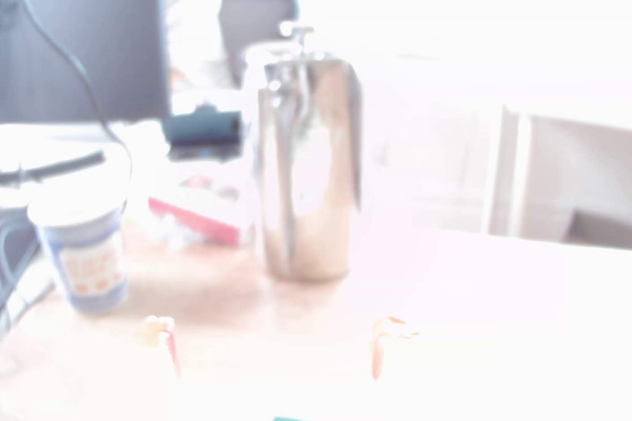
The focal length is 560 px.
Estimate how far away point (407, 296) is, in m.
0.47
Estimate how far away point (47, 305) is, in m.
0.43
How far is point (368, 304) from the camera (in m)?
0.46
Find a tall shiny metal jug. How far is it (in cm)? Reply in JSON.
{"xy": [305, 133], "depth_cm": 42.9}
